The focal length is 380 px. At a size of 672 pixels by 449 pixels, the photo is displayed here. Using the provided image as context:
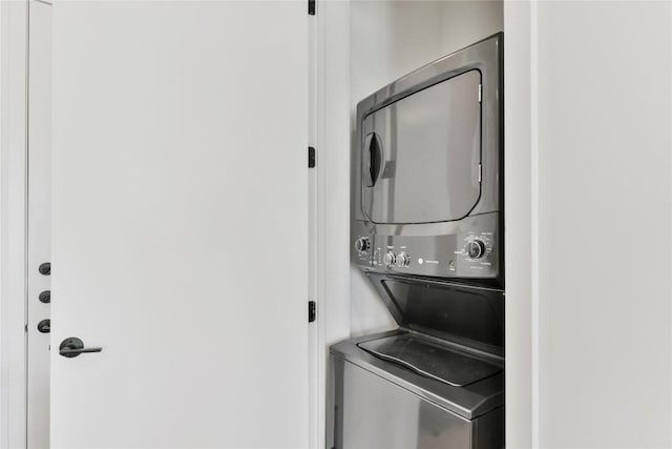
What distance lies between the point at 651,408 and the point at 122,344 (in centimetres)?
135

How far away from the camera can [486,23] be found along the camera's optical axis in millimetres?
1489

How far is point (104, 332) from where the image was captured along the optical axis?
1.21 m

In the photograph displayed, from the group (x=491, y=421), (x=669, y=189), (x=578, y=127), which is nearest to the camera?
(x=669, y=189)

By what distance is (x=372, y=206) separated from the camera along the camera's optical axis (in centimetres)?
142

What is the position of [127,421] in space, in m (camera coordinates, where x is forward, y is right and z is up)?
(1.24, -0.69, -0.65)

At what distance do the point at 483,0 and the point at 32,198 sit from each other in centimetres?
194

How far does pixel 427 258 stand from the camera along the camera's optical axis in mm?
1152

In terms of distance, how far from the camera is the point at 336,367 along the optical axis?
144cm

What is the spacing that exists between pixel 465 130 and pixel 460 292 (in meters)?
0.51

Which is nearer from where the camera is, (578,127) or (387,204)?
(578,127)

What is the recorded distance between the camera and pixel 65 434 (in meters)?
1.17

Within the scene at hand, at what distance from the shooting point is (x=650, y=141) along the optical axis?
58 centimetres

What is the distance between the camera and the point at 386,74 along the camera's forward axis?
1.68 meters

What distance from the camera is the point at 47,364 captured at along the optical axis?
1529 mm

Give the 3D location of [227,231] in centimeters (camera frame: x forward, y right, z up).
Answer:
(136, -39, -3)

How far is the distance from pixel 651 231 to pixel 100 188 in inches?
54.7

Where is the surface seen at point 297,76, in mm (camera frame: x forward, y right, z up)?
(1475, -150, 579)

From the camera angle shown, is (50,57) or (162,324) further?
(50,57)

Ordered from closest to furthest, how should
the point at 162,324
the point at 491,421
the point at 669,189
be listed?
the point at 669,189
the point at 491,421
the point at 162,324

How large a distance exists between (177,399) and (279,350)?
38 centimetres

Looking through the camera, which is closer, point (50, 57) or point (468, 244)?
point (468, 244)

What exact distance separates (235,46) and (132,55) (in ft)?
1.14
